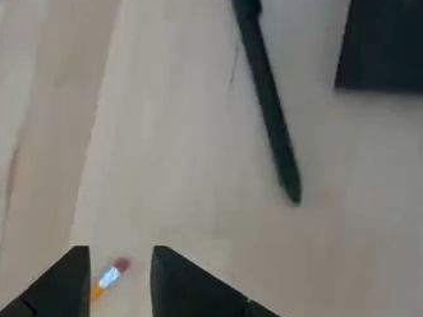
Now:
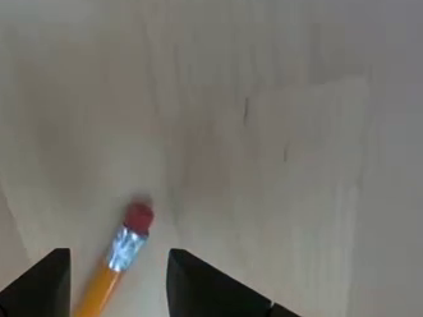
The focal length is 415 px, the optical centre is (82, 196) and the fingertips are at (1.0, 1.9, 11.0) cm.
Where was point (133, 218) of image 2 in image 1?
[119, 263]
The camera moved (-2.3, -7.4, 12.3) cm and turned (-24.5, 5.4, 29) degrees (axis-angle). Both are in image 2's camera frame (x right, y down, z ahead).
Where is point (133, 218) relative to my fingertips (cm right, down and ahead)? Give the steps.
Same point in image 1: (119, 263)
Lens distortion: small
Corrected for the turn = (119, 263) rotated by (24.5, -5.4, -29) degrees = (64, 73)
Parallax in y = 73 − 218 = -145 px
Pixels from centre = 73 − 196 = -123 px
Depth = (focal length × move down − pixels from centre × move ahead) / parallax = (415 × (-7.4) − (-123) × 12.3) / (-145) = (-3071 − (-1512.9)) / (-145) = -1558.1 / (-145) = 10.7 cm
Right of the camera = (x − centre x) × depth / focal length = (133 − 82) × 10.7 / 415 = 1.3 cm
Down from the camera = (y − centre y) × depth / focal length = (218 − 196) × 10.7 / 415 = 0.6 cm
Offset = (right, down, depth) − fingertips = (1.3, 0.6, 10.7) − (1.0, 1.9, 11.0) = (0.3, -1.3, -0.3) cm
If I closed now, would that point be between the fingertips? maybe
